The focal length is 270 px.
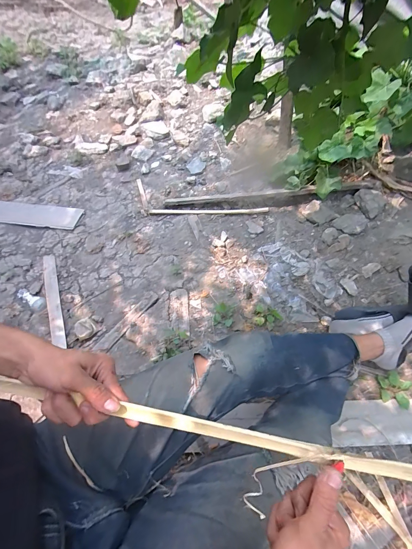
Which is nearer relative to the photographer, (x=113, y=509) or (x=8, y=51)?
(x=113, y=509)

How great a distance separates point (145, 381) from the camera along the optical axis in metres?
0.49

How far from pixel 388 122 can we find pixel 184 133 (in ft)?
2.95

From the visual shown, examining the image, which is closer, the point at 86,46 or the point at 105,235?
the point at 105,235

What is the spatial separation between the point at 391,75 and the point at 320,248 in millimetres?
591

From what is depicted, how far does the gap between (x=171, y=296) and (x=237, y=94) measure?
24.09 inches

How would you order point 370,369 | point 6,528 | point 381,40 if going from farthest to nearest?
point 370,369
point 381,40
point 6,528

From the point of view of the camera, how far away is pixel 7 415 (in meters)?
0.41

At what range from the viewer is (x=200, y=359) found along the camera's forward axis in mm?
519

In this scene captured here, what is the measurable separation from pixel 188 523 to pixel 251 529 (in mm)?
91

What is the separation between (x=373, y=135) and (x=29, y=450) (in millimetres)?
1185

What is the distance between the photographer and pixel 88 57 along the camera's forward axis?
2041 millimetres

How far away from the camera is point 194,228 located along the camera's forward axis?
44.12 inches

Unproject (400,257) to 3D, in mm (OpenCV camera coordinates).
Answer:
(717, -63, 1001)

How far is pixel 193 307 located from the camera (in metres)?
0.91

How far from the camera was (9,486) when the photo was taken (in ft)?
1.05

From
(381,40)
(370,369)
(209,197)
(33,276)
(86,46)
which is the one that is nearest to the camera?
(381,40)

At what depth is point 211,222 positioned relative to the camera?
1140 millimetres

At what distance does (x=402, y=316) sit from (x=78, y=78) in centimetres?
215.5

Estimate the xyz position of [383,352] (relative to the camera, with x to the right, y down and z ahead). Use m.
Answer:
(0.463, 0.204, 0.712)

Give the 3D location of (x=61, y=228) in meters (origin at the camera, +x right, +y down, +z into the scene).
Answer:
(-0.566, -0.182, 1.065)

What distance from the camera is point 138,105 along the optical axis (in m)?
1.48
